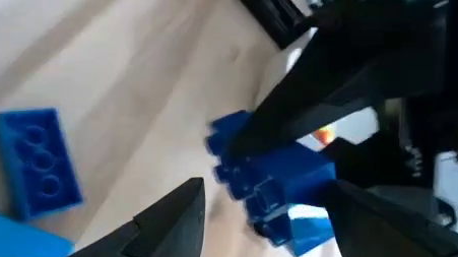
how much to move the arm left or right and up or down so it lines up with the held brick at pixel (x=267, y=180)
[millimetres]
2 mm to the left; 3 mm up
